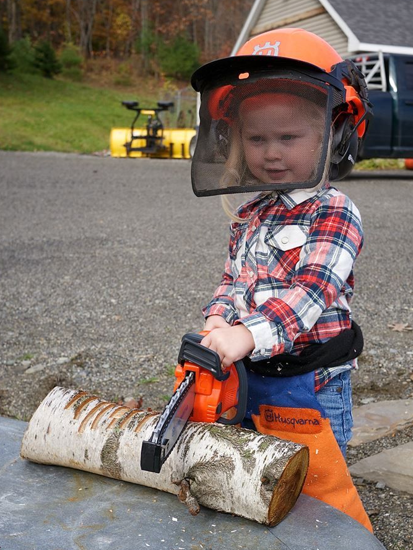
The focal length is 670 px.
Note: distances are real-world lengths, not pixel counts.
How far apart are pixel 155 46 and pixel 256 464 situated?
32.6 metres

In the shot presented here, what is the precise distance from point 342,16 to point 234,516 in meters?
16.1

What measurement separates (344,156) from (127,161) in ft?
36.7

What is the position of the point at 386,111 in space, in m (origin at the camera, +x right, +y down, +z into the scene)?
(2.77, -2.52, 10.36)

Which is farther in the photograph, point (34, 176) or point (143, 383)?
point (34, 176)

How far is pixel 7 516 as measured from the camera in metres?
1.77

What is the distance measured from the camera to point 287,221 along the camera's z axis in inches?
81.0

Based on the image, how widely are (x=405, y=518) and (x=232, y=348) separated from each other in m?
1.04

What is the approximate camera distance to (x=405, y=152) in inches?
414

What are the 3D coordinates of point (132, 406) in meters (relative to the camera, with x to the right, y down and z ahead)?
(-0.33, 0.59, 3.04)

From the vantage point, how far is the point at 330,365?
2.06m

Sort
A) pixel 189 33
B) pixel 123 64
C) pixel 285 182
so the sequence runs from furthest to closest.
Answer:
1. pixel 189 33
2. pixel 123 64
3. pixel 285 182

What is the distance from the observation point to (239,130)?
2047 mm

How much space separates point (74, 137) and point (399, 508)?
15.2 m

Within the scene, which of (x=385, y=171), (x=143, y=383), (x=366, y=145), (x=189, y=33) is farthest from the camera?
(x=189, y=33)

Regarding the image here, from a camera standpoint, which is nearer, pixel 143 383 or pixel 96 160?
pixel 143 383

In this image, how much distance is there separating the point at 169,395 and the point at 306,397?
4.18 ft

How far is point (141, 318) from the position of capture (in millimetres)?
4257

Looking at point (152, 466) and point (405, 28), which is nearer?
point (152, 466)

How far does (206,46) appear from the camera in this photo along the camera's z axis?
36.4 meters

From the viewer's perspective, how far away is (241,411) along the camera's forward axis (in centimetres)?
187

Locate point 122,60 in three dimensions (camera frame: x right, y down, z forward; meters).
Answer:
(-4.23, -10.80, 33.71)

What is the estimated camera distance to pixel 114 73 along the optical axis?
100 ft
